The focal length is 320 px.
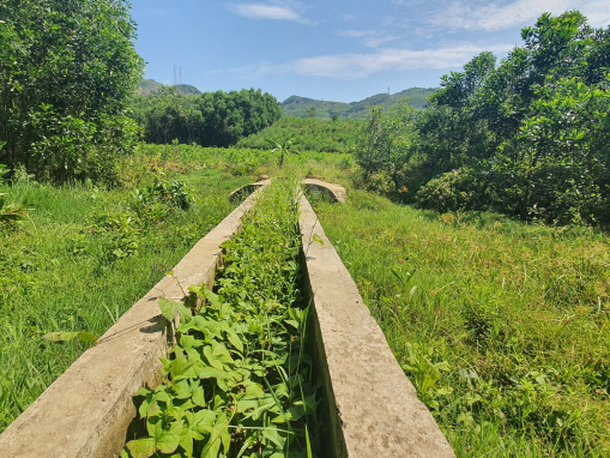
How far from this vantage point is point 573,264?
10.3 ft

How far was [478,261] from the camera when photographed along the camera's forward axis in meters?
3.41

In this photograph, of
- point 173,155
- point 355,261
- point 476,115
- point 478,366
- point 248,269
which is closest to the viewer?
point 478,366

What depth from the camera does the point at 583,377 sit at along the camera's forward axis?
1.82 m

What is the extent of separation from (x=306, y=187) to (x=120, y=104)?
15.0 ft

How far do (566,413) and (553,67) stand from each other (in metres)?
9.30

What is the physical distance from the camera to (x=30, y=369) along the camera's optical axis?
1478mm

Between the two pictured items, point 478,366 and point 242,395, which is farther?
point 478,366

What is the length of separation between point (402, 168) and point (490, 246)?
6933 mm

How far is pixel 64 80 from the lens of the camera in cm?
638

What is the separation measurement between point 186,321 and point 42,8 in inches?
303

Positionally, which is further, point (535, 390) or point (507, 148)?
point (507, 148)

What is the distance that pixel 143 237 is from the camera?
3343mm

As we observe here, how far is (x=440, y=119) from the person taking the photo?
9.86 metres

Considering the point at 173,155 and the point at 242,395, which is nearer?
the point at 242,395

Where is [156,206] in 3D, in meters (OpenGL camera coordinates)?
(-1.87, 0.28, -4.00)

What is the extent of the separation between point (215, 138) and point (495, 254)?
54.9 meters

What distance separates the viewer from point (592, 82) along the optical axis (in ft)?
26.2

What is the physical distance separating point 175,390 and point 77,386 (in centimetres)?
34

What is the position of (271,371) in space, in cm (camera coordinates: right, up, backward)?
(-19, -80, -181)

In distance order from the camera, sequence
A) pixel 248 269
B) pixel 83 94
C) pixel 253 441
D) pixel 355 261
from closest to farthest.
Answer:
pixel 253 441 < pixel 248 269 < pixel 355 261 < pixel 83 94

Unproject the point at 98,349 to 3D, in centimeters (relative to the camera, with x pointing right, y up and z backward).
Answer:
(-89, -52, -137)

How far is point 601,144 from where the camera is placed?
588cm
